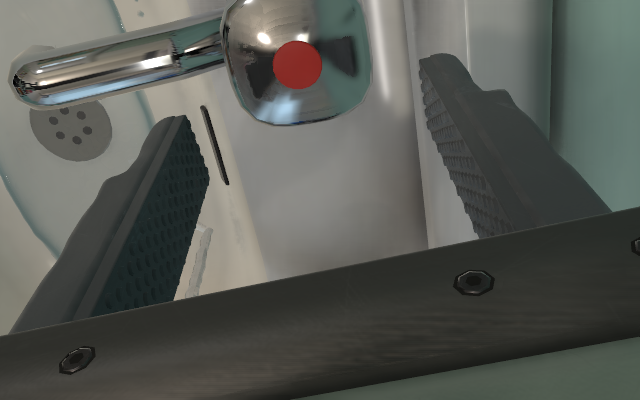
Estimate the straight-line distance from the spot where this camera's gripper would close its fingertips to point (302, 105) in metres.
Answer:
0.013

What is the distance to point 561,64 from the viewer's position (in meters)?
0.230

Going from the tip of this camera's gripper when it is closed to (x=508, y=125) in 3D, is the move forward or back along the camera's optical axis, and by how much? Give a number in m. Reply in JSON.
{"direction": "back", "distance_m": 0.061}

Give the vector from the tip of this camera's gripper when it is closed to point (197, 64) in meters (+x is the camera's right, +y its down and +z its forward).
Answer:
(-0.044, -0.028, 0.042)

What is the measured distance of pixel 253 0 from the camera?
0.596 ft

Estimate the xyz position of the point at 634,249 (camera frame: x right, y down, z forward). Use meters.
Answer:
(0.036, 0.006, 0.067)

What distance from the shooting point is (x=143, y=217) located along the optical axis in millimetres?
132

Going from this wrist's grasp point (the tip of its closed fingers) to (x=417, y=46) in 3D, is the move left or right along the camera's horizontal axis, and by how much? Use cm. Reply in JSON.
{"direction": "right", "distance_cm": 4.3}

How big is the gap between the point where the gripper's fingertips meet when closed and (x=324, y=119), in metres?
0.020

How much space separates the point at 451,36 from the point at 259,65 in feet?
0.259

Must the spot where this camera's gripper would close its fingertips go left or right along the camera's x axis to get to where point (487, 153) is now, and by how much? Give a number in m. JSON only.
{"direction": "right", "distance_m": 0.037}

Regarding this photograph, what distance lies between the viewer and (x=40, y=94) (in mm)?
218

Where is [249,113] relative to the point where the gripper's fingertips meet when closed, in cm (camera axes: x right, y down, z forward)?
(-2.1, -0.5, 1.8)

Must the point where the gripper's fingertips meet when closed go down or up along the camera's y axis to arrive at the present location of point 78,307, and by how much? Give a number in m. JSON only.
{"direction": "down", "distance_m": 0.044}

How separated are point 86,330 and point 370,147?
0.756 ft

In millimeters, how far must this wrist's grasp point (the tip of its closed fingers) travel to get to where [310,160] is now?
116

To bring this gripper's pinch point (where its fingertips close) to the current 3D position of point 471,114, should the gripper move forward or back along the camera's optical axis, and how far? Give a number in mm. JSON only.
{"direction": "back", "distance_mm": 52}

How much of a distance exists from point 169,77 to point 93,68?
2.8 centimetres

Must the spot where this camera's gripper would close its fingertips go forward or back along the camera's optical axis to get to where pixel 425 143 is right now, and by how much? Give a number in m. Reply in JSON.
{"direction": "forward", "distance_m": 0.076}

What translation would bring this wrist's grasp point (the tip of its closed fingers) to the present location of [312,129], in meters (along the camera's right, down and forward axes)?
(0.000, -0.011, 0.108)
